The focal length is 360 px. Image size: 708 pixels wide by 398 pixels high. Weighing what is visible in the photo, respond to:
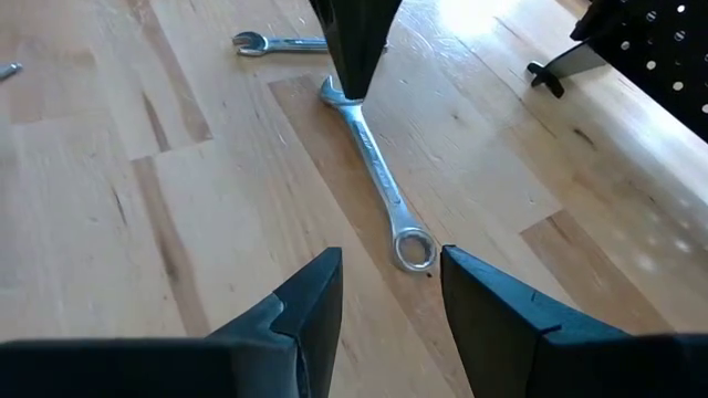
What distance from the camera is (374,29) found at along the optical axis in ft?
0.596

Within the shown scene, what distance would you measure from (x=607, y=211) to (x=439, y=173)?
0.116m

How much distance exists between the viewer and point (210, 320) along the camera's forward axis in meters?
0.148

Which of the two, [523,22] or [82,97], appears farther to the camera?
[523,22]

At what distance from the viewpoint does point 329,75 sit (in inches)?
9.72

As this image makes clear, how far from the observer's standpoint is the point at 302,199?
18.9cm

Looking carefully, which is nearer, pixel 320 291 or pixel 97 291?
pixel 320 291

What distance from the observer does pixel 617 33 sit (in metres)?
0.286

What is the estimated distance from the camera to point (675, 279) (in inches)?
8.32

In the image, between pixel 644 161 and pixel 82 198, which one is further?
pixel 644 161

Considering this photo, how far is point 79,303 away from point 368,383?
0.121 metres

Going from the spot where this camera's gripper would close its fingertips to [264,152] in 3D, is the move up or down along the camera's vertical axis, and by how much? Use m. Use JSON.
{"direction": "up", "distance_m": 0.045}

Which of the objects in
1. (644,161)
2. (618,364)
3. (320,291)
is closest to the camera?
(618,364)

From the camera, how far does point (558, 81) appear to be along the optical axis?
29.4cm

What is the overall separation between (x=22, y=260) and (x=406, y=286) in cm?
16.5

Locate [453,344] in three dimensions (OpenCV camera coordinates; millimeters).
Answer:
(42, 66, 163)

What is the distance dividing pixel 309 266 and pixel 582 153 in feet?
0.811

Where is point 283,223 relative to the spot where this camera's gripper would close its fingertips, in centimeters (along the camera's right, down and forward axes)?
(-4.9, -0.6, 7.0)

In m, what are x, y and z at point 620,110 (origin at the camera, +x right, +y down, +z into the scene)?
(0.218, -0.075, 0.299)

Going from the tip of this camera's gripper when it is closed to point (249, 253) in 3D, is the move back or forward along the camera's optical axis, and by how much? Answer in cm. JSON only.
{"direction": "forward", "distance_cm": 5.8}

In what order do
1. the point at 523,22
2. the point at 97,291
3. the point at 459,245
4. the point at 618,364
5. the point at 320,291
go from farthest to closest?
1. the point at 523,22
2. the point at 459,245
3. the point at 97,291
4. the point at 320,291
5. the point at 618,364

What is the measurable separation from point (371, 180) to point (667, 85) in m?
0.251

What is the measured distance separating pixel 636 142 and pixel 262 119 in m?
0.284

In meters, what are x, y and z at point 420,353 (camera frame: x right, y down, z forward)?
(0.027, 0.068, 0.158)

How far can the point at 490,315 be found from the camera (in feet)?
0.239

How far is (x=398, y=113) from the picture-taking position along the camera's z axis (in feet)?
0.788

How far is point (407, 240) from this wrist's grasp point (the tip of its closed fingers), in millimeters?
80
